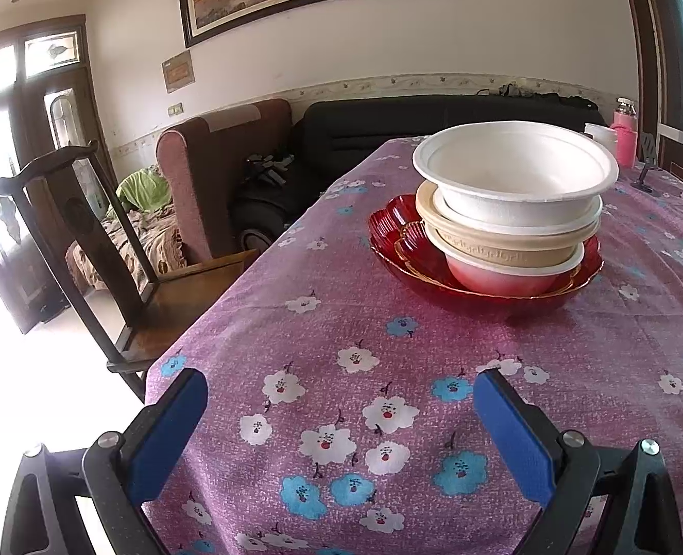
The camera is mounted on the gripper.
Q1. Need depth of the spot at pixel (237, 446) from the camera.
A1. 15.0 centimetres

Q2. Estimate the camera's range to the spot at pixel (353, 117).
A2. 163.6 centimetres

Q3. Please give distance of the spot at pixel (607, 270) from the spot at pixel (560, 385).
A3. 18.7 centimetres

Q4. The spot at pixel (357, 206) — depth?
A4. 41.3 centimetres

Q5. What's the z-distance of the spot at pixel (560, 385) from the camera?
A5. 14.3 centimetres

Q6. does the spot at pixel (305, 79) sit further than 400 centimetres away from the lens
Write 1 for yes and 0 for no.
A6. 0

